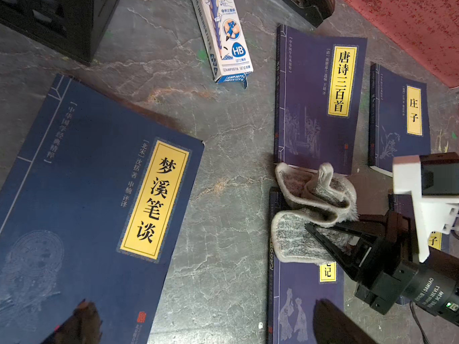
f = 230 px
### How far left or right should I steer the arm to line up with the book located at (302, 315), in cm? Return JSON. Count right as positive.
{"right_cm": 12.2}

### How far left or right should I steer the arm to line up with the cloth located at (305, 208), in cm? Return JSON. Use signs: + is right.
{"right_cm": 11.8}

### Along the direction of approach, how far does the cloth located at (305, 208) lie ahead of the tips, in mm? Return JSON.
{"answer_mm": 166}

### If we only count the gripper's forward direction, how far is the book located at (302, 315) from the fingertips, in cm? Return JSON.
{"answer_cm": 12.3}

